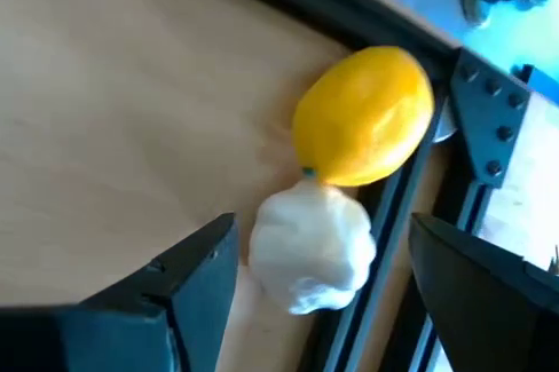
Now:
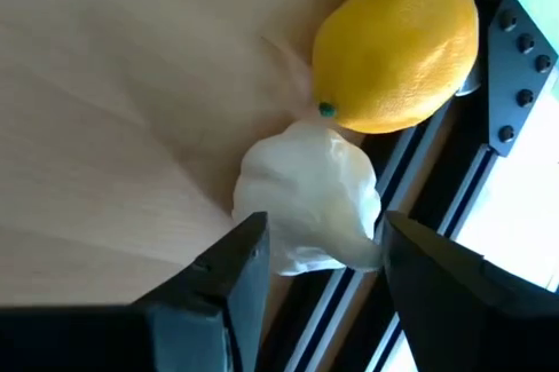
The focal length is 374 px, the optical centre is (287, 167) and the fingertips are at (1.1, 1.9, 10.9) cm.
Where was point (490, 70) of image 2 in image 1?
[463, 115]
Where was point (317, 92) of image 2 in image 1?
[298, 159]
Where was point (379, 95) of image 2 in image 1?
[346, 156]
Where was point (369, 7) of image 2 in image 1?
[328, 87]
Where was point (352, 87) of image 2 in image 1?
[324, 152]
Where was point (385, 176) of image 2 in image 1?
[379, 221]
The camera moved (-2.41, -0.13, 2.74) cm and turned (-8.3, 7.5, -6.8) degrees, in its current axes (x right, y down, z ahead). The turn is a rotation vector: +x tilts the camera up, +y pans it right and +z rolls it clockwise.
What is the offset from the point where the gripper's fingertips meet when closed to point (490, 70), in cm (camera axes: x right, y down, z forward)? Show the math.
Match in image 1: (463, 115)
Lens distortion: small
Corrected for the turn = (463, 115) rotated by (8.3, -7.5, 6.8) degrees = (418, 81)
Disparity in x = 418 − 490 = -72 px
Pixels from centre = 418 − 287 = 131 px
Depth = (focal length × move right − pixels from centre × move ahead) / disparity = (374 × (-2.41) − 131 × 2.74) / (-72) = (-901.34 − 358.94) / (-72) = -1260.28 / (-72) = 17.5 cm
Right of the camera = (x − centre x) × depth / focal length = (490 − 287) × 17.5 / 374 = 9.5 cm
Down from the camera = (y − centre y) × depth / focal length = (70 − 167) × 17.5 / 374 = -4.5 cm
From the fingertips = (right, down, depth) − fingertips = (9.5, -4.5, 17.5) − (1.1, 1.9, 10.9) = (8.4, -6.4, 6.6) cm
If I closed now, would that point be between the fingertips? no
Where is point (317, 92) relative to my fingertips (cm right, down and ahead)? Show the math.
Match in image 1: (298, 159)
Lens distortion: small
Corrected for the turn = (298, 159) rotated by (8.3, -7.5, 6.8) degrees = (253, 103)
Disparity in x = 253 − 317 = -64 px
Pixels from centre = 253 − 287 = -34 px
Depth = (focal length × move right − pixels from centre × move ahead) / disparity = (374 × (-2.41) − (-34) × 2.74) / (-64) = (-901.34 − (-93.16)) / (-64) = -808.18 / (-64) = 12.6 cm
Right of the camera = (x − centre x) × depth / focal length = (317 − 287) × 12.6 / 374 = 1.0 cm
Down from the camera = (y − centre y) × depth / focal length = (92 − 167) × 12.6 / 374 = -2.5 cm
From the fingertips = (right, down, depth) − fingertips = (1.0, -2.5, 12.6) − (1.1, 1.9, 10.9) = (-0.1, -4.4, 1.7) cm
If I closed now, would that point be between the fingertips? no
